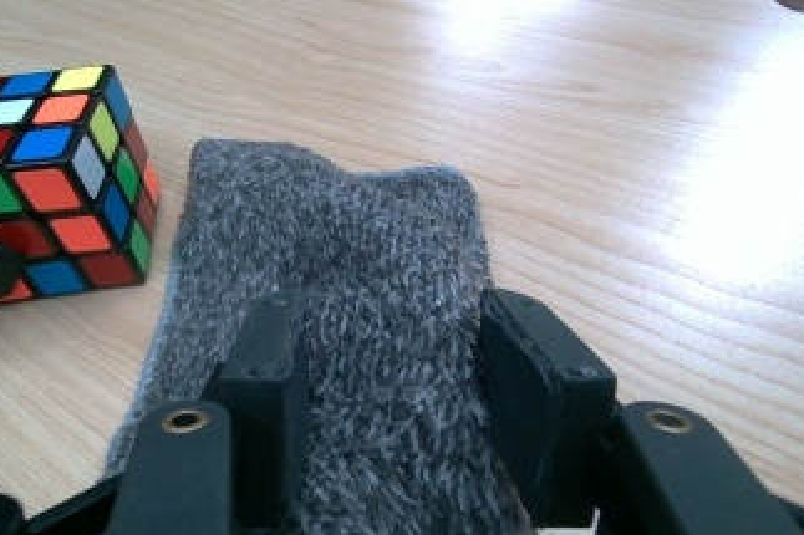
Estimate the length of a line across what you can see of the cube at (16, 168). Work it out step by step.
True size ≈ 7.6 cm
Endpoints: (5, 75), (33, 297)
Size in pixels = sqrt((33 - 5)^2 + (297 - 75)^2) = 224 px
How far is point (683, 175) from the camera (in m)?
0.22
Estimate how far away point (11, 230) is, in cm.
16.8
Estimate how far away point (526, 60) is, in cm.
29.1
